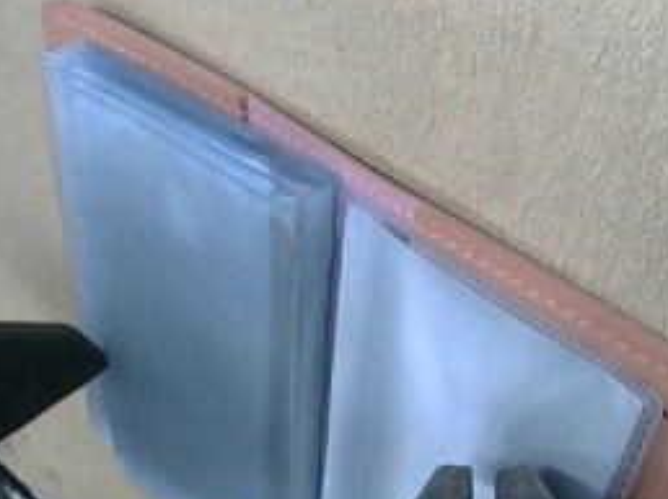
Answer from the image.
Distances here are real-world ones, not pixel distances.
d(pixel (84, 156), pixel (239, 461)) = 6.3 cm.
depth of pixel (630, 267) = 12.3 cm.
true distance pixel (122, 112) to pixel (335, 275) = 4.8 cm.
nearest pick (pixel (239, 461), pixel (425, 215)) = Pixel (425, 215).
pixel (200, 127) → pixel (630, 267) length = 8.0 cm.
